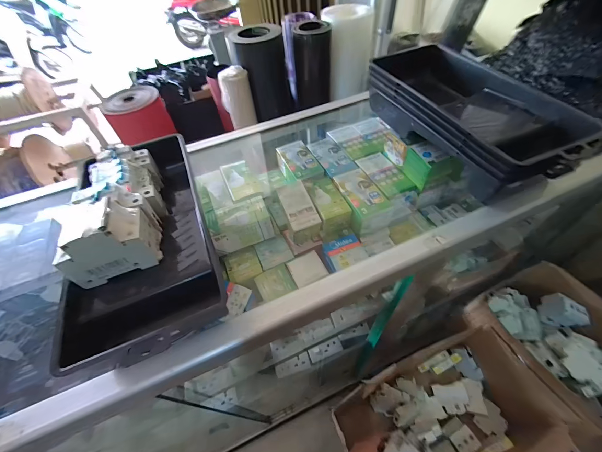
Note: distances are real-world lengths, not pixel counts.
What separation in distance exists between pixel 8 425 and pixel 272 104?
1291 millimetres

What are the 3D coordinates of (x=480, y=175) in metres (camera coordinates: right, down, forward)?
(0.231, -0.065, 0.343)

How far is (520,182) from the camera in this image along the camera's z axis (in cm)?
33.8

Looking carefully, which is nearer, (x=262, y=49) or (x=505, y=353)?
(x=505, y=353)

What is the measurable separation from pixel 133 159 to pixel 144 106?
95.2cm

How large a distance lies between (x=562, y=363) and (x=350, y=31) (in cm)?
140.1

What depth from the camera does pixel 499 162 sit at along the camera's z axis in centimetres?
31.0

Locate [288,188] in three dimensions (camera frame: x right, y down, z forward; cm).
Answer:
(-2.4, -7.0, 49.8)

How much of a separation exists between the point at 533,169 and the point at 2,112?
1.759 m

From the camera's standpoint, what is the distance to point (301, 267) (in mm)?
479

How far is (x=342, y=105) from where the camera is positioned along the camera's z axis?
573 millimetres

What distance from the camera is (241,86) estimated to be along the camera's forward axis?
1.125m

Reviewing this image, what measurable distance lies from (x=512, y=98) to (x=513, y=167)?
0.189 meters

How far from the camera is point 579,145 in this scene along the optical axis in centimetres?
30.8

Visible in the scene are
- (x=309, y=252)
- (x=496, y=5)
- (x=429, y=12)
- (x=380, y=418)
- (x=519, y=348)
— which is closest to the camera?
(x=309, y=252)

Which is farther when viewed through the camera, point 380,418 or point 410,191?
point 380,418

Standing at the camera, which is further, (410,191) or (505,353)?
(505,353)

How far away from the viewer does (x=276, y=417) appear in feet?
3.379

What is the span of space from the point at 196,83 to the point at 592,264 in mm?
2072

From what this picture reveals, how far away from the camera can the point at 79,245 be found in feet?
0.830

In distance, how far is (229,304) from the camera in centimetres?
42.4

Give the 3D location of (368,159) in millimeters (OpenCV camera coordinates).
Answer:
(139, -138, 551)

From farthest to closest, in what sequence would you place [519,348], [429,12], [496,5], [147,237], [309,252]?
[429,12], [496,5], [519,348], [309,252], [147,237]
